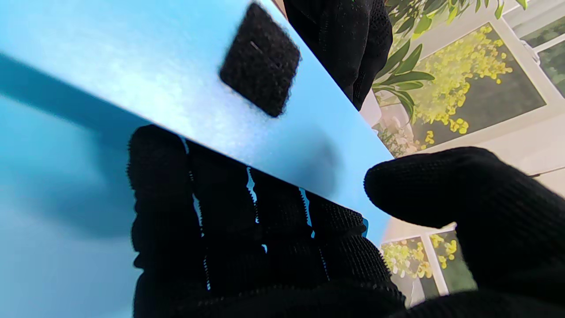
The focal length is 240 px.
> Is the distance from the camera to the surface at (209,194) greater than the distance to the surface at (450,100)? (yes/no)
no
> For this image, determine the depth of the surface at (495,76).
14.8 in
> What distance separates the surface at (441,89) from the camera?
16.7 in
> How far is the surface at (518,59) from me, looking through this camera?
14.2 in
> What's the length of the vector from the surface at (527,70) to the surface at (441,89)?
4.4 in
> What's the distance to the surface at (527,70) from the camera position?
13.8 in
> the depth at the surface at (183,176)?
3.4 in
